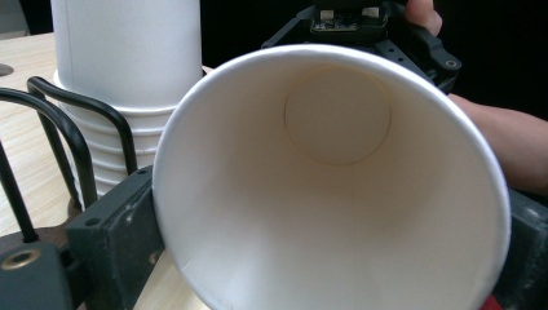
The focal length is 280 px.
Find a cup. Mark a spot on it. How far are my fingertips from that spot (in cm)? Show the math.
Where the fingertips would meet: pixel (298, 173), depth ≈ 11.4 cm
Cup: pixel (335, 194), depth ≈ 14.1 cm
Forward = object depth - fingertip depth = 14.1 - 11.4 = 2.7 cm
Right of the fingertips ≈ 2.1 cm
Down from the fingertips ≈ 1.2 cm
Distance = √(forward² + right² + down²) = √(2.7² + 2.1² + 1.2²) = 3.6 cm
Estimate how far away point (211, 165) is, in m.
0.09
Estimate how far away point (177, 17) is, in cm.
15.0
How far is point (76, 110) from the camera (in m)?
0.16
